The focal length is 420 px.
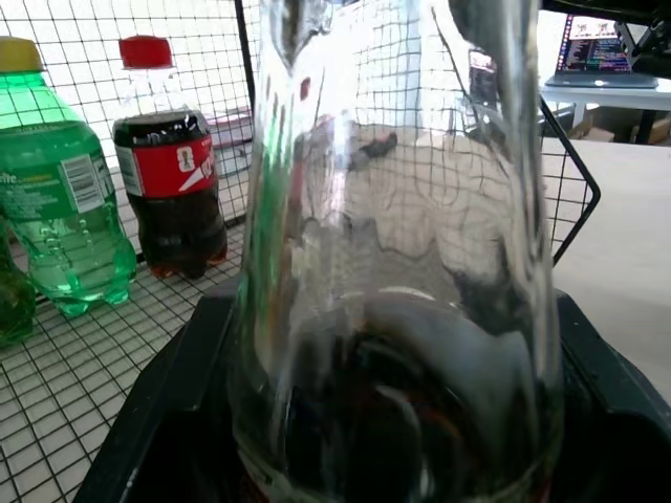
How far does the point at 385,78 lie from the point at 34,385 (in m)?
0.25

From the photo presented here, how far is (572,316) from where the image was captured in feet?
0.24

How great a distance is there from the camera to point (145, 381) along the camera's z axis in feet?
0.20

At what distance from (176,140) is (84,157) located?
5.3 cm

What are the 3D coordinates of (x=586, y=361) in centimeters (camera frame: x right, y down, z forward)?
(3.9, 1.7, 6.4)

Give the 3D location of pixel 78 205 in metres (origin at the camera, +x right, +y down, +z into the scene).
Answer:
(-0.151, -0.027, 0.240)

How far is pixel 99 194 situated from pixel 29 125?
4.9cm

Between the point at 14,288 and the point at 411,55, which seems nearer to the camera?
the point at 411,55

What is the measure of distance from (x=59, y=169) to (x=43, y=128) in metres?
0.02

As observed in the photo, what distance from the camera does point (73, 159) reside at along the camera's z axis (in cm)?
23.3

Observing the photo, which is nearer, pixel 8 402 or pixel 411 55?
pixel 411 55

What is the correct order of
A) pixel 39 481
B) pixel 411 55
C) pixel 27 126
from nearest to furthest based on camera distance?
1. pixel 411 55
2. pixel 39 481
3. pixel 27 126

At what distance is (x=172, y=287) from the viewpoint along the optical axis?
302 millimetres

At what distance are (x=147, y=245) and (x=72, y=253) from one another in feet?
0.17

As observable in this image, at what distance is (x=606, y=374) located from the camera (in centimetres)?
6.2

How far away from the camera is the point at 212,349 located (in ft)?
0.21

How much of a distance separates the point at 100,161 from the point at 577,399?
0.27 metres

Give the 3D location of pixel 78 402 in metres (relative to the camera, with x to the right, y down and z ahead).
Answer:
(-0.130, 0.077, 0.205)

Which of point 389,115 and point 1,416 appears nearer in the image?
point 389,115

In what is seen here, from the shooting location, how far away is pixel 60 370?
22.7 centimetres

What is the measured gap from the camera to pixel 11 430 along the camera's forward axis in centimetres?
19.3

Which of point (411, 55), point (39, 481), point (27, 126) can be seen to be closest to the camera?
point (411, 55)

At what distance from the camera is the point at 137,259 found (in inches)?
12.83
